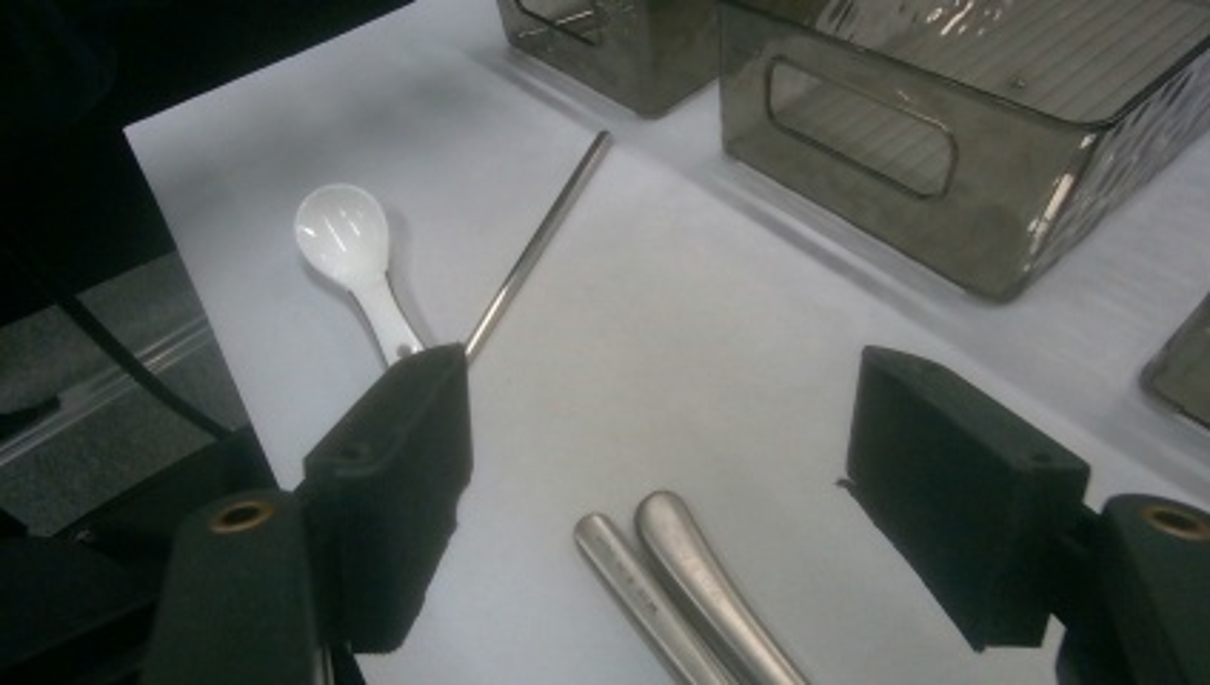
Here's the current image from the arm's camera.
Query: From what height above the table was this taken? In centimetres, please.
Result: Around 19.4 cm.
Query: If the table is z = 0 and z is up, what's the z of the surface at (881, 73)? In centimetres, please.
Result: Around 7.3 cm.
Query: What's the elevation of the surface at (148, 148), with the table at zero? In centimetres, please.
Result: Around 0.0 cm.
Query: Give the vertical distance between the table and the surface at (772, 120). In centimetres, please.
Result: Around 3.2 cm.
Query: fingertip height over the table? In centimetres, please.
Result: Around 10.0 cm.
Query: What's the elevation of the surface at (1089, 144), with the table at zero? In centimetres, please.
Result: Around 7.1 cm.
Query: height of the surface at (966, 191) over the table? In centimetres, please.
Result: Around 4.4 cm.
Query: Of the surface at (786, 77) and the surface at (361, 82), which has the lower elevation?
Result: The surface at (361, 82).
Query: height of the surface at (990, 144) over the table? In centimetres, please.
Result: Around 6.4 cm.
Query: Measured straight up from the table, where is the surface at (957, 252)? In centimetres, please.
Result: Around 1.7 cm.
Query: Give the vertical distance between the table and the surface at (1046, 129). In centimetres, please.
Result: Around 7.4 cm.
